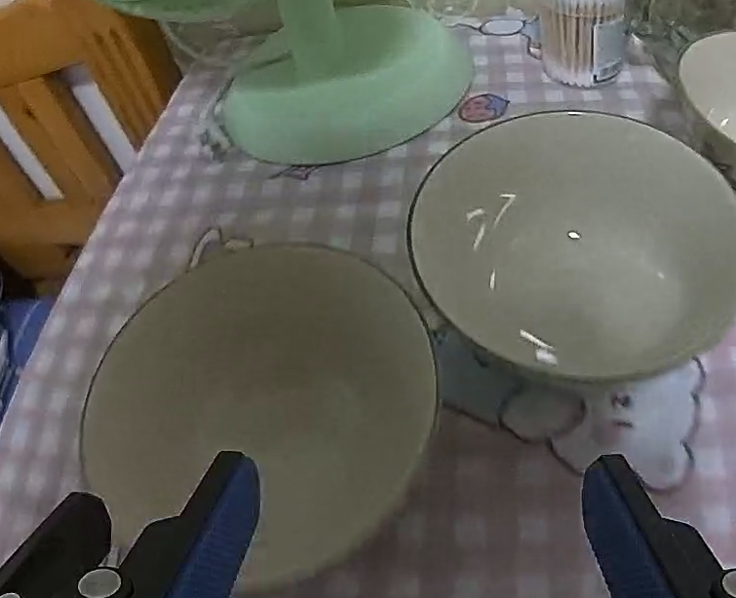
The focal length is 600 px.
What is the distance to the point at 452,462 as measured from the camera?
0.760 ft

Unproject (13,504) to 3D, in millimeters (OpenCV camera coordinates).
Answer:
(-187, 104, 260)

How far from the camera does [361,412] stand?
8.36 inches

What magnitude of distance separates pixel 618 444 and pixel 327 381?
0.385 feet

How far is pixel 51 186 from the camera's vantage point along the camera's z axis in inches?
27.24

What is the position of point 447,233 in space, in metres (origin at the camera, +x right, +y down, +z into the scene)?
(0.030, -0.025, 0.224)

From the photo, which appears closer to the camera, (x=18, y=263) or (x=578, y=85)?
(x=578, y=85)

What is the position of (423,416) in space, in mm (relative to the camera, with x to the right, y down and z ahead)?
(16, 34, 172)

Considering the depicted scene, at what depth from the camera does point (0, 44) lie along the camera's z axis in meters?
0.480

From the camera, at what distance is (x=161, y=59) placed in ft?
1.632

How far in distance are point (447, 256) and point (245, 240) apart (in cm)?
14.7

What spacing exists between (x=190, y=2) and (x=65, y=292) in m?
0.188

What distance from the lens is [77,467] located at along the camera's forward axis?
0.266m

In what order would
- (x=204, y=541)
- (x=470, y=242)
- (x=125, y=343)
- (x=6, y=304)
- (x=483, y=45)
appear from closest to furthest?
(x=204, y=541) < (x=125, y=343) < (x=470, y=242) < (x=483, y=45) < (x=6, y=304)

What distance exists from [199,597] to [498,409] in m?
0.177

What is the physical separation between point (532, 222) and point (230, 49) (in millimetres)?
344

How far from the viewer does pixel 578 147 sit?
233 millimetres

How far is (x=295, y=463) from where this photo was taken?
0.215 metres

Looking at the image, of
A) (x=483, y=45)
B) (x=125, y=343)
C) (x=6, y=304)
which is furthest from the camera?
(x=6, y=304)

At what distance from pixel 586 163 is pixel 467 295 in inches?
3.05

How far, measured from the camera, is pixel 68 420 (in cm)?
28.3

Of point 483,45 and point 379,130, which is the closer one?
point 379,130

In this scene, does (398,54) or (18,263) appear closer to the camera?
(398,54)
